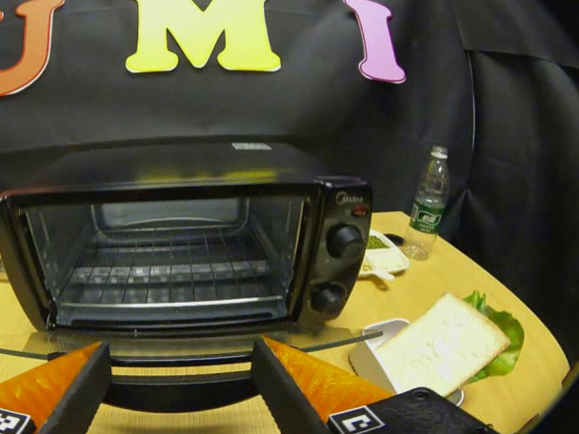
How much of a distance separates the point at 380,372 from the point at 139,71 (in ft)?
2.14

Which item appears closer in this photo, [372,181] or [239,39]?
[239,39]

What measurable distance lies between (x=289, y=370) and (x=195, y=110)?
0.57 meters

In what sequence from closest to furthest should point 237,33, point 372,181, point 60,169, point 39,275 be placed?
point 39,275 < point 60,169 < point 237,33 < point 372,181

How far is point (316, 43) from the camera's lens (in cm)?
60.4

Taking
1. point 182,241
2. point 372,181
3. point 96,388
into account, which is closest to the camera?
point 96,388

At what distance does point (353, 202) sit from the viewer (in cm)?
25.1

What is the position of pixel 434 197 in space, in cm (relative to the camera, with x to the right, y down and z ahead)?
(24.5, -3.6, 46.2)

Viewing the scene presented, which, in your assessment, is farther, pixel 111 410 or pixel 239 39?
pixel 239 39

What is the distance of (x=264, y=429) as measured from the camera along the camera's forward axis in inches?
7.43

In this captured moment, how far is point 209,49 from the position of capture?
0.52 m

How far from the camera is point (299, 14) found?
0.57 m

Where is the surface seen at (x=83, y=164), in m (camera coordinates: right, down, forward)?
(-0.209, -0.066, 0.258)

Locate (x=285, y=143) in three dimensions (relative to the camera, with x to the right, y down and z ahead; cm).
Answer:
(-0.3, -18.0, 64.8)

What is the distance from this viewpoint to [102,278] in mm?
275

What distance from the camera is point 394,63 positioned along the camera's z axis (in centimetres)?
68.7

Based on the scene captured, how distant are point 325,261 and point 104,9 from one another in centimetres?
66.6

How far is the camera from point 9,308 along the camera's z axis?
0.758 feet

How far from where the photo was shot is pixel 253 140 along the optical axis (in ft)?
2.04

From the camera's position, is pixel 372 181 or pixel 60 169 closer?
pixel 60 169

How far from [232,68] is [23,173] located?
51.2 centimetres

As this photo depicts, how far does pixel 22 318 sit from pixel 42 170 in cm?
39.4

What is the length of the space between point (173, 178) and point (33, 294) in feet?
0.59
